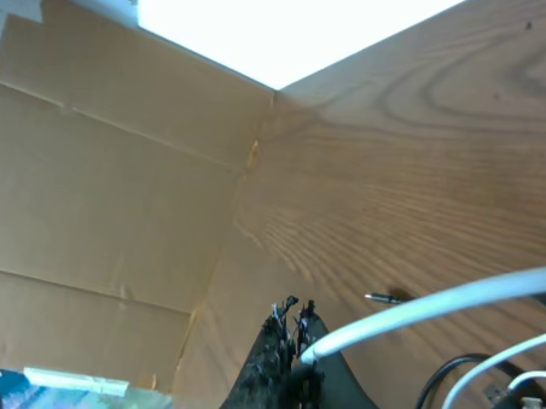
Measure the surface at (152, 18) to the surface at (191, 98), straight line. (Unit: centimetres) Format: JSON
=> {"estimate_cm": 18.1}
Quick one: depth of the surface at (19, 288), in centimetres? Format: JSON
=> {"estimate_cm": 86.1}
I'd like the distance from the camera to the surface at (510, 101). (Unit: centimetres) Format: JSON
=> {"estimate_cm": 30.8}
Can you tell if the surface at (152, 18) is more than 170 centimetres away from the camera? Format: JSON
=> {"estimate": false}
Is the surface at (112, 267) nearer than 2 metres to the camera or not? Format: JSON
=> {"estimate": true}
